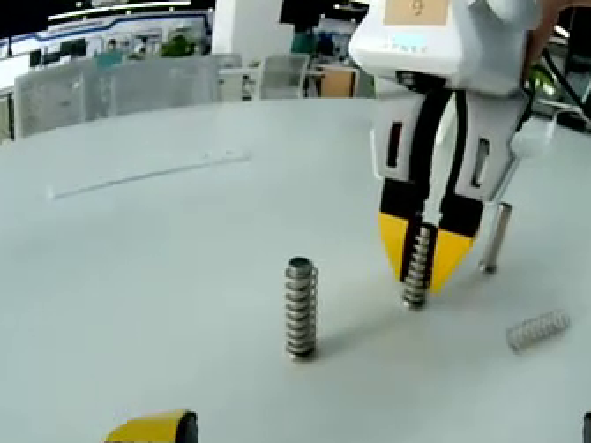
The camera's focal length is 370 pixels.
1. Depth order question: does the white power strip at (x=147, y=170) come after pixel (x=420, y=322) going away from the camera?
Yes
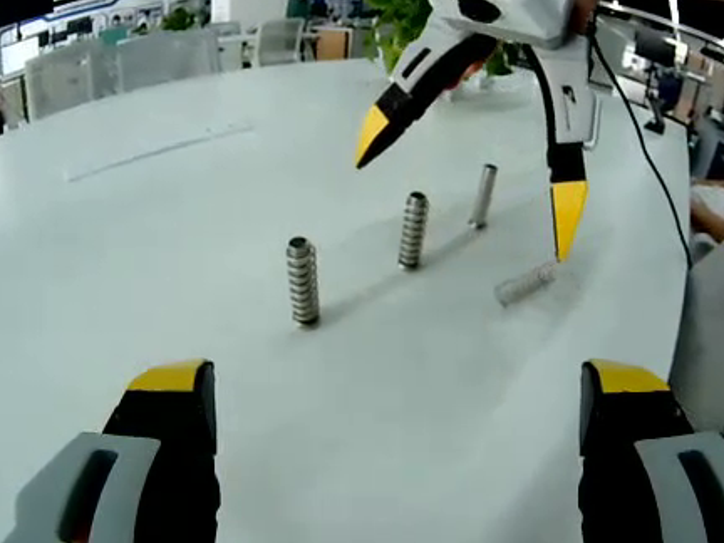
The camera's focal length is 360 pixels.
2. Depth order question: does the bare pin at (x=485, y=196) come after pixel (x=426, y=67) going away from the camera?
Yes
